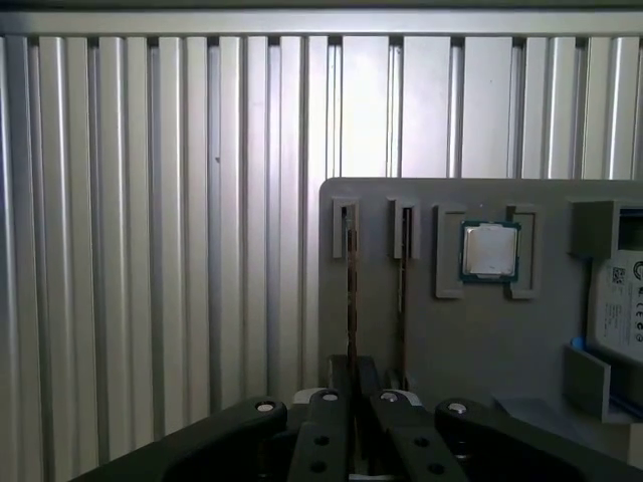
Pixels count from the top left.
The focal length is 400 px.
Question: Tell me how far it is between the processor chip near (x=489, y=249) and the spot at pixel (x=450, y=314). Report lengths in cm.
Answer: Best guess: 4.9 cm.

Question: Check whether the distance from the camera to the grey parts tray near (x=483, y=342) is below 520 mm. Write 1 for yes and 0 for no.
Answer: 1

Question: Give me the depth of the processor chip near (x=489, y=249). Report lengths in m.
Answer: It's about 0.241 m away.

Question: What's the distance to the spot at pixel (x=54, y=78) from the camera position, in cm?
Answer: 25.9 cm, roughly.

